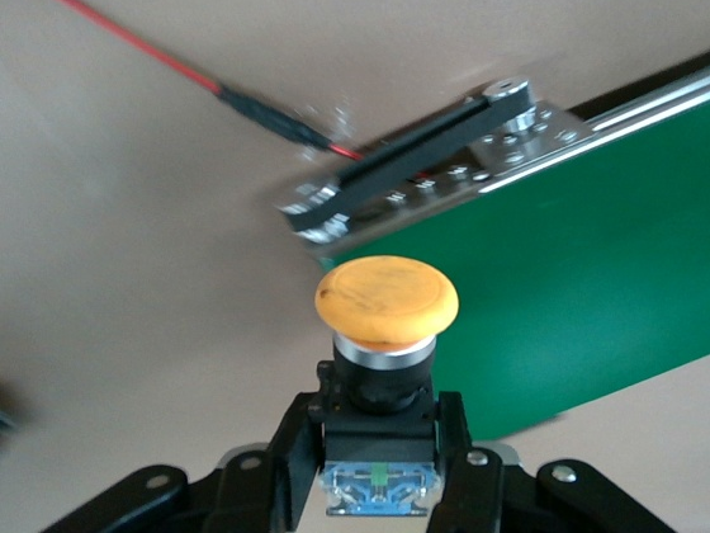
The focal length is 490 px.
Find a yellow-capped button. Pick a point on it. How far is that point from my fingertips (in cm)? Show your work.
Where the fingertips would meet: at (378, 419), depth ≈ 16.4 cm
Yellow-capped button: at (384, 301), depth ≈ 12.8 cm
Forward = object depth - fingertip depth = 12.8 - 16.4 = -3.6 cm
Right of the fingertips ≈ 0.4 cm
Down from the fingertips ≈ -4.5 cm
Straight-line distance = √(forward² + right² + down²) = √((-3.6)² + 0.4² + (-4.5)²) = 5.8 cm
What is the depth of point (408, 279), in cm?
13.8
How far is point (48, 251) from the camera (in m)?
0.265
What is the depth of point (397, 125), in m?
0.260
